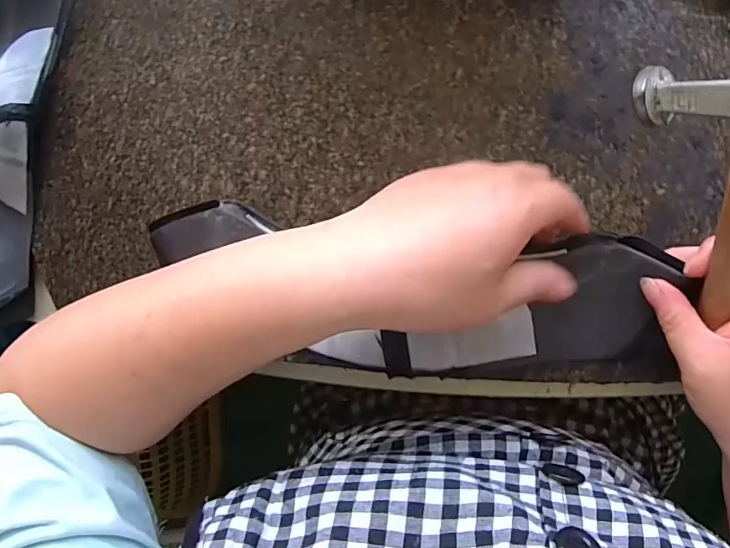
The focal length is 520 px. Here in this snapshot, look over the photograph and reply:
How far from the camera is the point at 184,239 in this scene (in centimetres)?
31.0

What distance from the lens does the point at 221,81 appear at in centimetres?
33.3

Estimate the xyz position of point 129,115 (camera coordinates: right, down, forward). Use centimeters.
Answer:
(-18.5, -11.0, 35.1)

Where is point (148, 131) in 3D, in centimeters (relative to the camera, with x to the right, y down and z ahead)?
(-16.4, -9.6, 34.6)

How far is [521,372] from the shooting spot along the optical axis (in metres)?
0.294

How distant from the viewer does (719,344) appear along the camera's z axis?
21.6cm

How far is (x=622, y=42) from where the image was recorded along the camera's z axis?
10.87 inches

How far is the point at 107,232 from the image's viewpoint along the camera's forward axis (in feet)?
1.167

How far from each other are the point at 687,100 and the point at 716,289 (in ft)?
0.333

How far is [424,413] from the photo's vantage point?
34.5 centimetres

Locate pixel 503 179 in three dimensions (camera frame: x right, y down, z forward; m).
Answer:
(0.061, -0.042, 0.221)

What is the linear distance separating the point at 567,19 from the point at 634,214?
0.135 meters

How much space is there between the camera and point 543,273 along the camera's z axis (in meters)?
0.243

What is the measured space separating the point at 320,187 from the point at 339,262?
12.8 cm

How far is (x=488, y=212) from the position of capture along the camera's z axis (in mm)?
204
